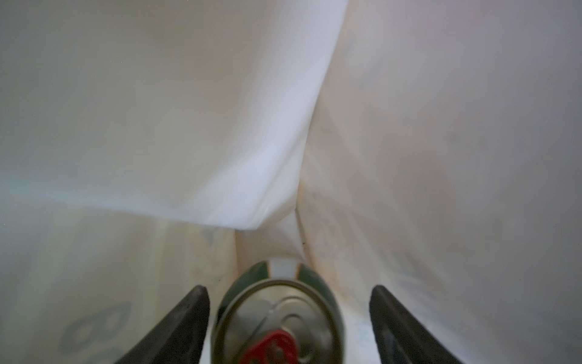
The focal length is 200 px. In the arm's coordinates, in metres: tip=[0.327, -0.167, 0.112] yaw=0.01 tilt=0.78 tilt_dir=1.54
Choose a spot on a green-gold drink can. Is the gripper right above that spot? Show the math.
Green-gold drink can: at (277, 327)
Where the gripper would land: (288, 299)
Offset right in the image ≈ -0.006 m
Offset up in the image ≈ -0.009 m
Image right, in the arm's axes = (cos(yaw), sin(yaw)) = (cos(0.01), sin(0.01)) = (1.000, 0.010)
Image up, in the arm's axes = (-sin(yaw), cos(yaw)) = (-0.010, 1.000)
Move = offset right × image right + offset up × image up = -0.006 × (1.000, 0.010) + (-0.009) × (-0.010, 1.000) = (-0.006, -0.009) m
Goal = tip + move = (0.327, -0.167) + (-0.006, -0.009) = (0.321, -0.176) m
Length of the move = √((-0.006)² + (-0.009)²) = 0.011 m
Lined up (within 0.02 m)? 0.011 < 0.02, so yes
